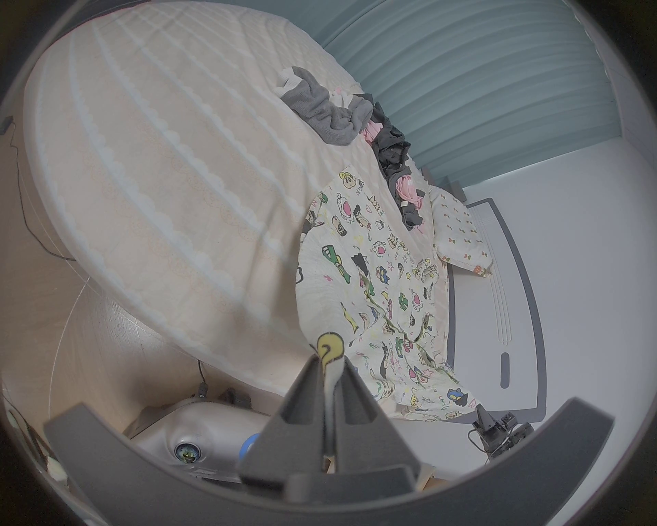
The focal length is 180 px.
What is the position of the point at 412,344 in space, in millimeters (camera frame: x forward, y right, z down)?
(401, 215, 206)

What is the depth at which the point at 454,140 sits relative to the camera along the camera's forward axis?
109.0 cm

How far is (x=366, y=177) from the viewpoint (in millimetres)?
454

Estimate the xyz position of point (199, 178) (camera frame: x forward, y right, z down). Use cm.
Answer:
(16.6, -14.8, -9.7)

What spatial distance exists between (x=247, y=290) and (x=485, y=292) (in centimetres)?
108.3

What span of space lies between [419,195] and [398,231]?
19.3 cm

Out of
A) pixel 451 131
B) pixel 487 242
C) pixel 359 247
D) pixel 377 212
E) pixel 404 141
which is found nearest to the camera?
pixel 359 247

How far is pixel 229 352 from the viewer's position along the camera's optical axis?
0.534ft

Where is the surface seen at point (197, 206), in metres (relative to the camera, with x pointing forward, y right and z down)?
(0.161, -0.141, -0.062)

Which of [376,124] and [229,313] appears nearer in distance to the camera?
[229,313]

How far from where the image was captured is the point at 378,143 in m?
0.520

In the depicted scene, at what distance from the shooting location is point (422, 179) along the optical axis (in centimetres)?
108.8

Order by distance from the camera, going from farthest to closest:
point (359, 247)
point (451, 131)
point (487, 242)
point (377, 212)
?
1. point (451, 131)
2. point (487, 242)
3. point (377, 212)
4. point (359, 247)

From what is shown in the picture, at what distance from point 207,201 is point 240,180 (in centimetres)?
5.5

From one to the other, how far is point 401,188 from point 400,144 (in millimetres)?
149

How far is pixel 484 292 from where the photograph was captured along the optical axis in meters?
0.746

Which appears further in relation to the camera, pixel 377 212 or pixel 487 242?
pixel 487 242

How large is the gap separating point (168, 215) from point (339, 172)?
1.079 ft

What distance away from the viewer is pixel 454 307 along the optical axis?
0.826 metres

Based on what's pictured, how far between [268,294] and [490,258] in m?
1.137

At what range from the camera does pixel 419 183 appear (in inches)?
37.71

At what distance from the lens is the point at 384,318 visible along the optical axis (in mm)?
345

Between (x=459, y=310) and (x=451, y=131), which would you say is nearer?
(x=459, y=310)
